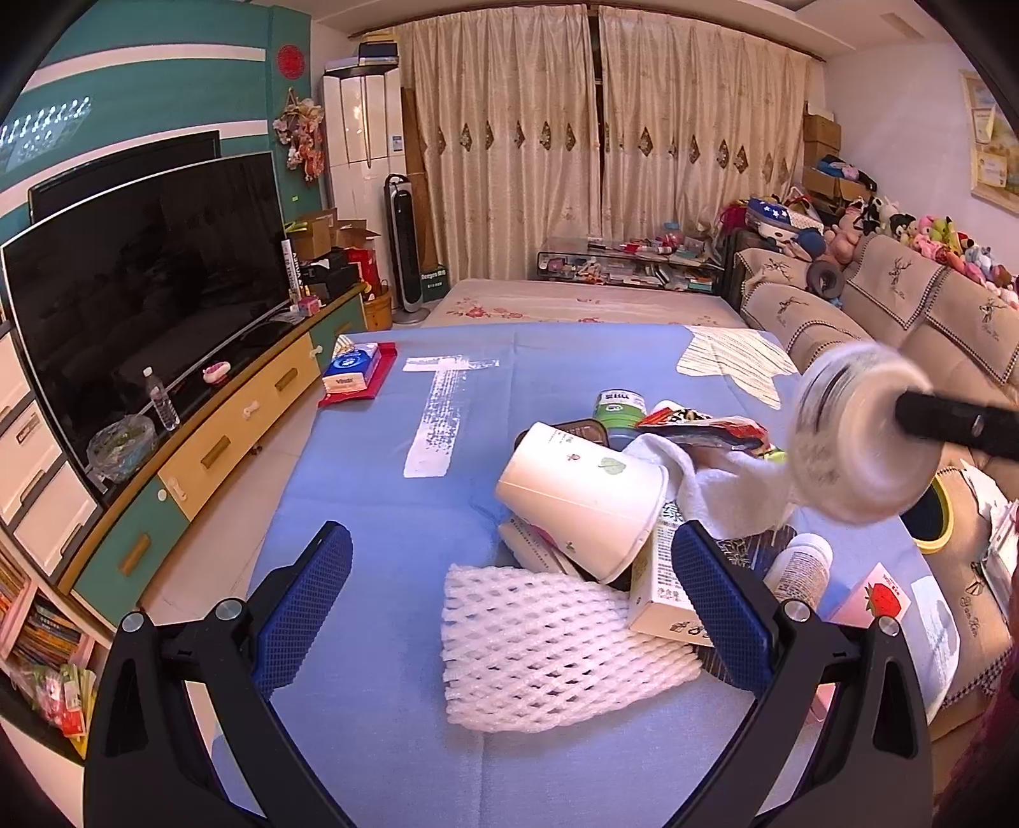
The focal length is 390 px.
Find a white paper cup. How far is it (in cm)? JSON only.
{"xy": [592, 499], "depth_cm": 20.5}
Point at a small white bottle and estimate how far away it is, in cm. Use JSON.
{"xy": [801, 571], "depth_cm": 18.1}
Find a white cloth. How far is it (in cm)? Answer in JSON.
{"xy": [500, 81], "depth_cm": 196.8}
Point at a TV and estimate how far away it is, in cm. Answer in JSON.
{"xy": [196, 225], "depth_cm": 111.4}
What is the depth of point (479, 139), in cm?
225.0
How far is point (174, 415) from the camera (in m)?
0.992
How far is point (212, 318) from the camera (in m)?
1.334
